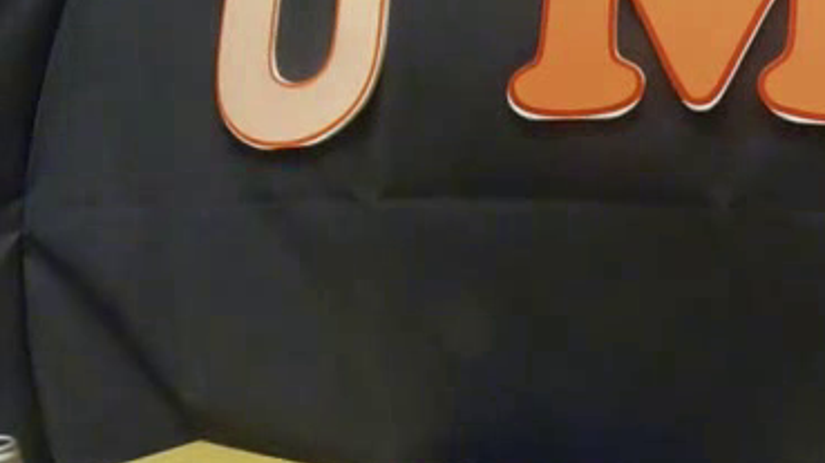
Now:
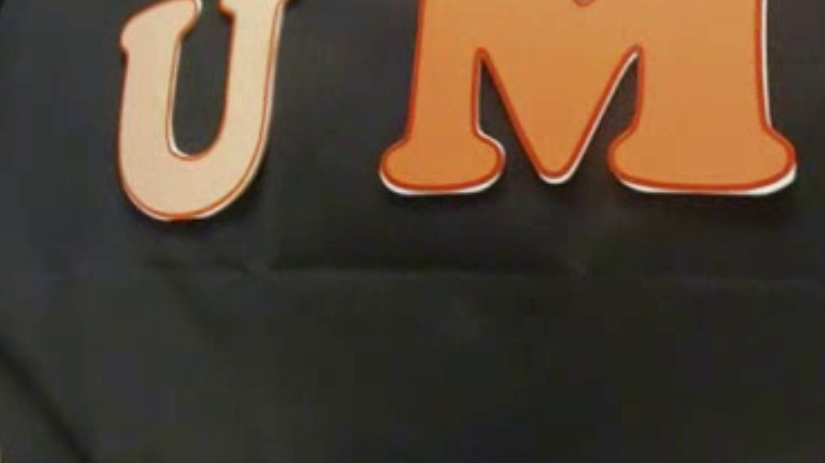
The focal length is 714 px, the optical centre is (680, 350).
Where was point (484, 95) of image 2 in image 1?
[622, 18]
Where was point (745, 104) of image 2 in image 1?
out of view
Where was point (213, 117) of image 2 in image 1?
[321, 43]
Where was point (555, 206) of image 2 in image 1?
[697, 136]
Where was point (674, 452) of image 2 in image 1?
[814, 402]
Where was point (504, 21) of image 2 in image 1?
out of view
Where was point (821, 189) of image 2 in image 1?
out of view
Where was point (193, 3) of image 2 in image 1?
out of view
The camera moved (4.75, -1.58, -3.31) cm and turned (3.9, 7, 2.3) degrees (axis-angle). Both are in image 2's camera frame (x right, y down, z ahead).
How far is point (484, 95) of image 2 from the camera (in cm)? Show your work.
Match in image 1: (622, 18)
Lens distortion: too large to triangulate
Depth ≈ 58.2 cm
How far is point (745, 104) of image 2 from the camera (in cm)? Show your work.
Match in image 1: out of view, so can't triangulate
Depth ≈ 55.4 cm
